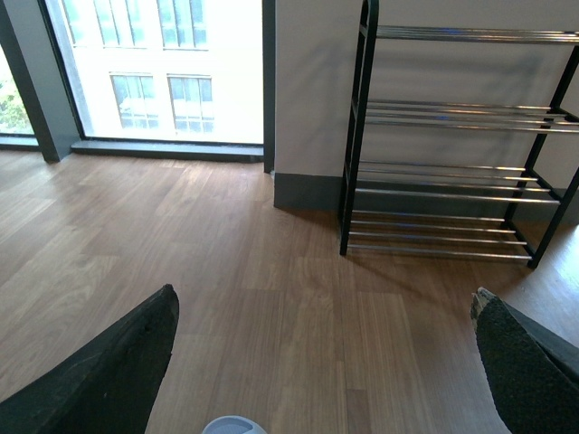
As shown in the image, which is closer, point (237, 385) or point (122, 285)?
point (237, 385)

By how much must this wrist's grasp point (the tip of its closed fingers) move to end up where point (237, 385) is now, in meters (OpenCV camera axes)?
(-0.098, 0.259, 0.515)

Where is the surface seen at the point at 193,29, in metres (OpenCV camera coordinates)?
(-0.384, -0.770, 1.431)

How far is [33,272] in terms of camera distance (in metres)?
0.848

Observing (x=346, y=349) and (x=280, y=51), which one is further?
(x=280, y=51)

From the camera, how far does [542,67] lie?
861mm

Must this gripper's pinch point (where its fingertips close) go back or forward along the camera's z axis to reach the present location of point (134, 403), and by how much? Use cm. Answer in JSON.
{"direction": "back", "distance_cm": 2.4}

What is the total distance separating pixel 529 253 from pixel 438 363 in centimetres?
47.4

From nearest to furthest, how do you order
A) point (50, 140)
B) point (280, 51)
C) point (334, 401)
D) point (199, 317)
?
1. point (334, 401)
2. point (199, 317)
3. point (280, 51)
4. point (50, 140)

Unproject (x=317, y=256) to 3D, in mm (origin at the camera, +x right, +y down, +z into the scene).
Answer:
(72, 87, 918)

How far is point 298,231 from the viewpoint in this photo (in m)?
1.008

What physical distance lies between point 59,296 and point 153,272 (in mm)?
199

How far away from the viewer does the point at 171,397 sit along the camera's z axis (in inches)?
23.50

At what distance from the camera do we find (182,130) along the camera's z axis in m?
1.644

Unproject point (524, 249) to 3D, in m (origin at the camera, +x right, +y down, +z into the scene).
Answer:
(0.629, 0.072, 0.958)

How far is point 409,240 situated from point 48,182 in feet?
3.944

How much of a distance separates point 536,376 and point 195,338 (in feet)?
2.268

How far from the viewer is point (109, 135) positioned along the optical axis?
166.4 cm

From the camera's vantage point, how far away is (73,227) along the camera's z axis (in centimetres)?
100.6

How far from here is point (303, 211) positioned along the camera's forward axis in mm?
1108

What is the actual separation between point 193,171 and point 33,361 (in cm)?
82.7

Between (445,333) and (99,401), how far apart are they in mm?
762

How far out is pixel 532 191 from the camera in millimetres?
1035

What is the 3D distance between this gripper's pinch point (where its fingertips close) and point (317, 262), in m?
0.801

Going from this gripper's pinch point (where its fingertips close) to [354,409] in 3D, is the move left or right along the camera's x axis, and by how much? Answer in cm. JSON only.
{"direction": "right", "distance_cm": 9.7}

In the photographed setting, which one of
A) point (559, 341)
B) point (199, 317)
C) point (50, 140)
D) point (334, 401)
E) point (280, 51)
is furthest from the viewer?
point (50, 140)

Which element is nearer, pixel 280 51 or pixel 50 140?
pixel 280 51
